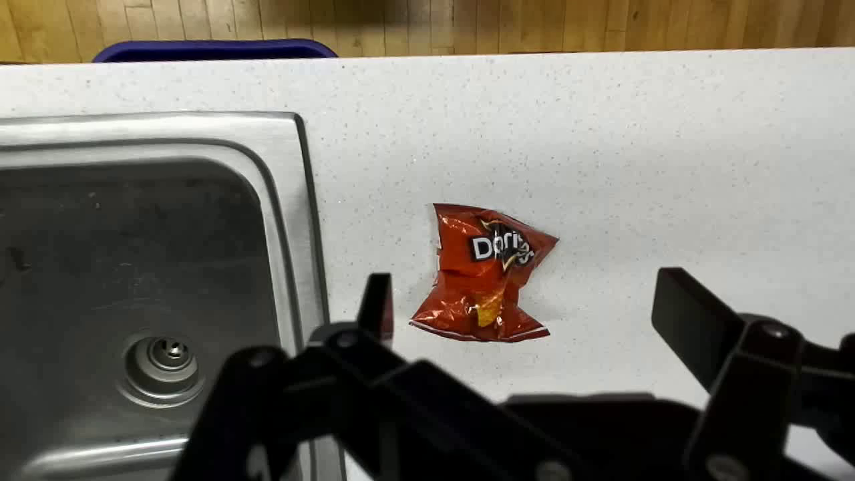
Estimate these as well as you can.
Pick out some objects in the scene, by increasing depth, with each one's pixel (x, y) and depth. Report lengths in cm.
- red Doritos chip bag: [485, 256]; 44.7 cm
- stainless steel sink: [138, 254]; 56.5 cm

